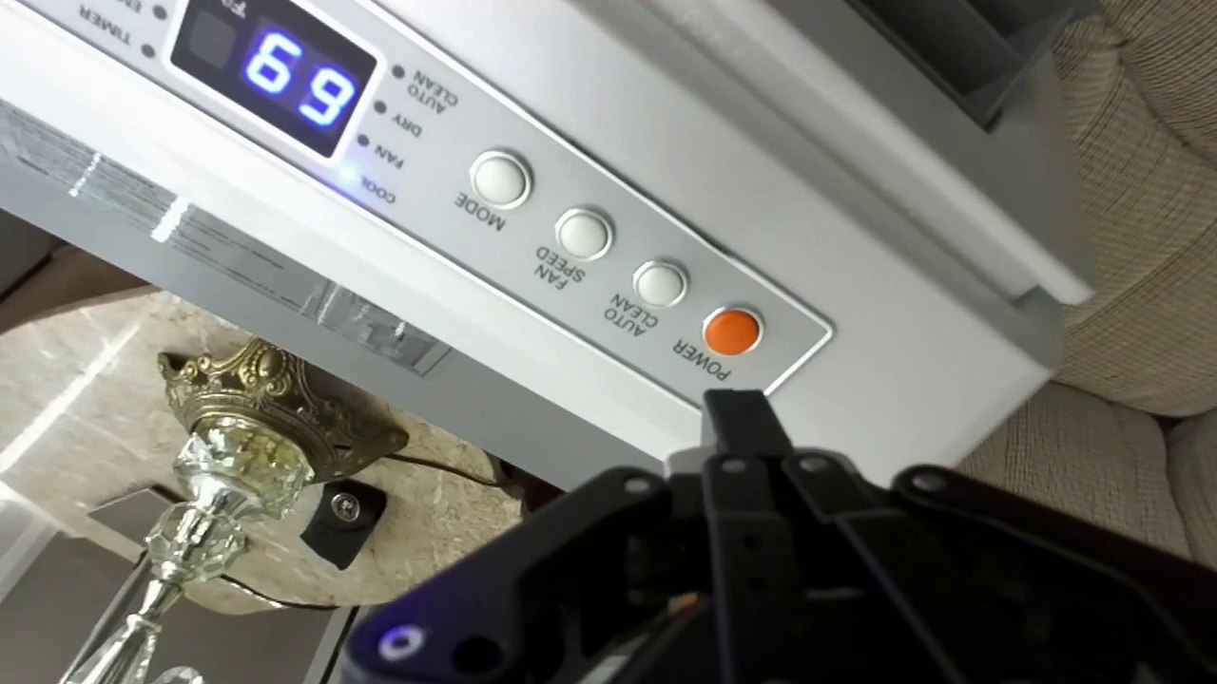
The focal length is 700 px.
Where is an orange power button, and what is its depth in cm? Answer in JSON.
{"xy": [732, 332], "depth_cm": 20.7}
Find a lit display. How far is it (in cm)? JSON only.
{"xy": [297, 76], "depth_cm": 17.1}
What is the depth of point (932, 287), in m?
0.20
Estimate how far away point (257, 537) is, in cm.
89.6
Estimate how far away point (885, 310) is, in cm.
20.4
